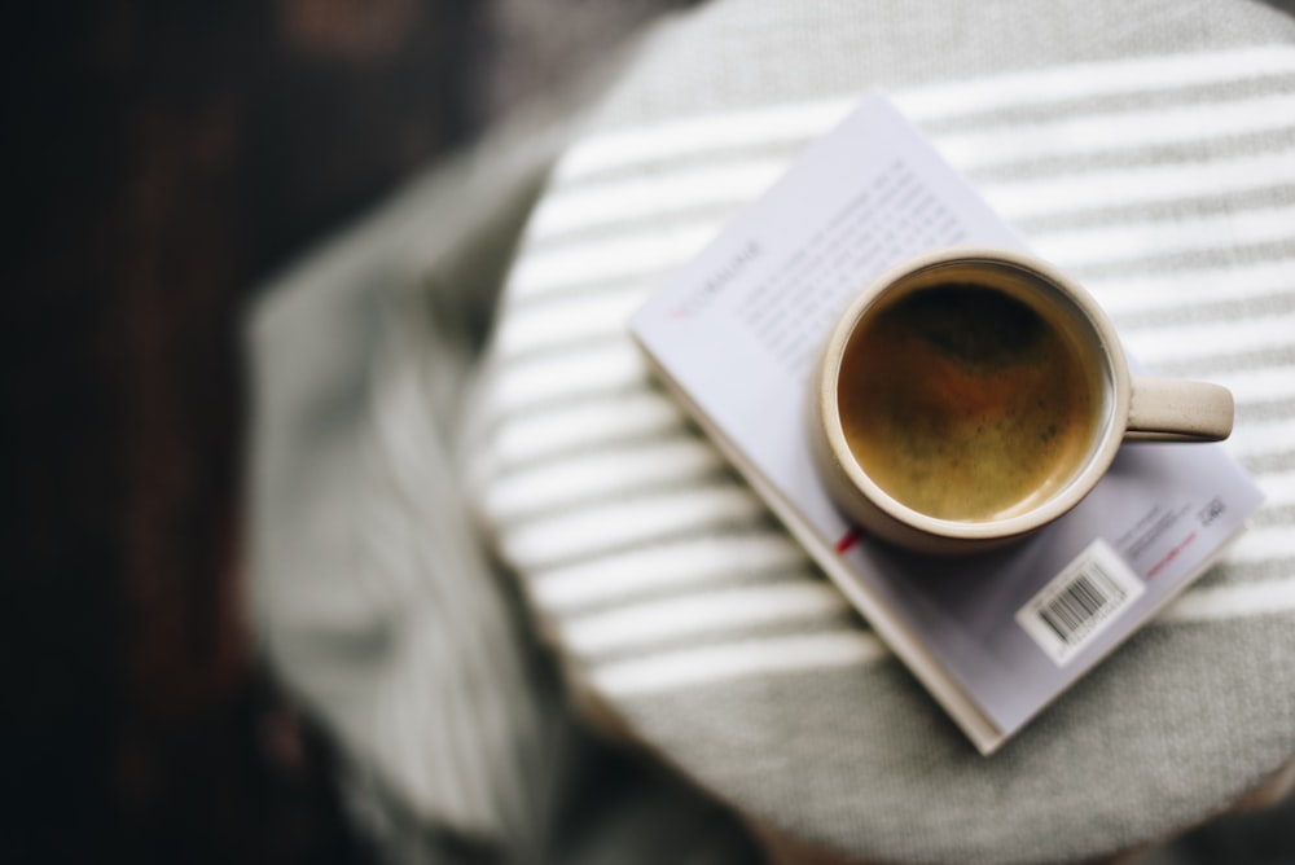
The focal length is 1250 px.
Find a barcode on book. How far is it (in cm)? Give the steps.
Location: (1080, 602)
Opposite edges: (1037, 642), (1123, 561)
Apparent size = sqrt((1123 - 1037)**2 + (642 - 561)**2) = 118 px
Actual size ~ 3.6 cm
Depth = focal length * actual size / apparent size = 1250 * 3.6 / 118 = 38.1 cm
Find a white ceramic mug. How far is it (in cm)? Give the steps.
Location: (982, 403)
Opposite edges: (815, 415), (1223, 387)
Apparent size = sqrt((1223 - 815)**2 + (415 - 387)**2) = 409 px
Actual size ~ 12.1 cm
Depth = focal length * actual size / apparent size = 1250 * 12.1 / 409 = 37.0 cm
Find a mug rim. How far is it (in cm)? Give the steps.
Location: (1063, 492)
Opposite edges: (817, 391), (1128, 402)
Apparent size = sqrt((1128 - 817)**2 + (402 - 391)**2) = 311 px
Actual size ~ 8.6 cm
Depth = focal length * actual size / apparent size = 1250 * 8.6 / 311 = 34.6 cm
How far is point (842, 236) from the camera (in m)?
0.394
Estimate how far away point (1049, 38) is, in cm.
40.9
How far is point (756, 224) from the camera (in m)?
0.397
